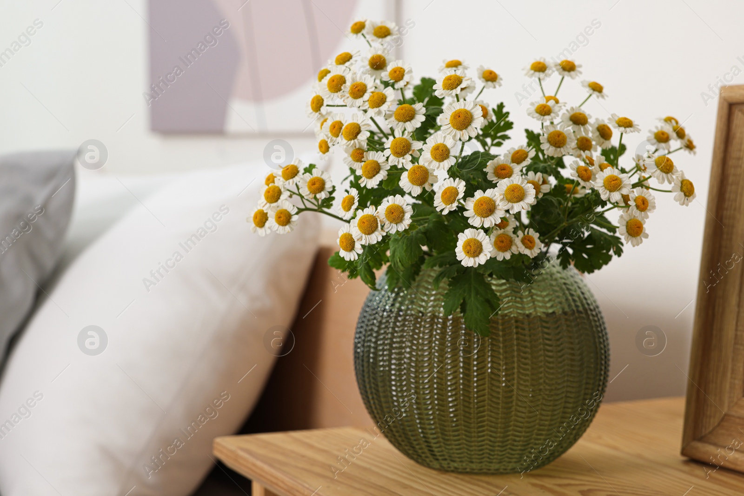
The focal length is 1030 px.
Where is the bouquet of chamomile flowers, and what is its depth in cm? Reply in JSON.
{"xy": [467, 176], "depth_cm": 54.5}
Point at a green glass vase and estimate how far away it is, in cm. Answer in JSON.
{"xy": [483, 374], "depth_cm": 56.8}
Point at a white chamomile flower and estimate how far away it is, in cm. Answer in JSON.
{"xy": [461, 120], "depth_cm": 53.6}
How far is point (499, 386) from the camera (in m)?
0.567
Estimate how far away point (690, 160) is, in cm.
74.4
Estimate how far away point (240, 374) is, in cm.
82.8
